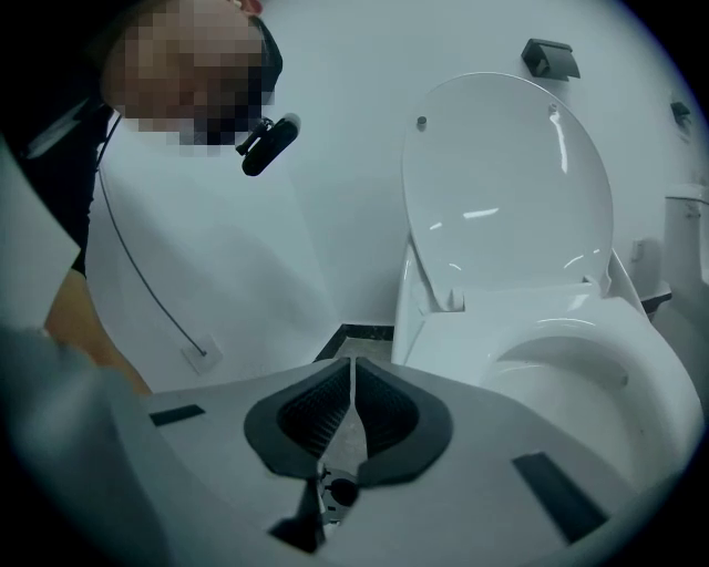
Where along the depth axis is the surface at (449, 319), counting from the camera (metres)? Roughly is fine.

0.21

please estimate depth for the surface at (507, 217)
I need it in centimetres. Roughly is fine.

21

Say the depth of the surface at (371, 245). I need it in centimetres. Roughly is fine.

66

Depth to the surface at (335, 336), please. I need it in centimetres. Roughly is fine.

86

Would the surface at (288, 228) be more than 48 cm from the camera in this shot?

yep

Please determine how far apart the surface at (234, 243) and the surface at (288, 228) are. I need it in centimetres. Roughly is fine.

24

